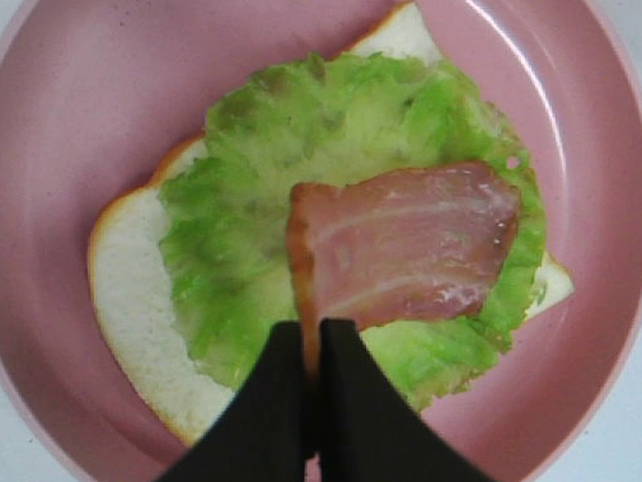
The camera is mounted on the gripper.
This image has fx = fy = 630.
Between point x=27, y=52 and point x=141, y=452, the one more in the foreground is point x=27, y=52.
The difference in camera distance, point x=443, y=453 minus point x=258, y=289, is -11.0 centimetres.
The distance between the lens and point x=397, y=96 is 18.5 centimetres.
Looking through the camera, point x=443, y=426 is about 22.3 centimetres away.
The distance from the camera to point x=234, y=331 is 18.6 centimetres.
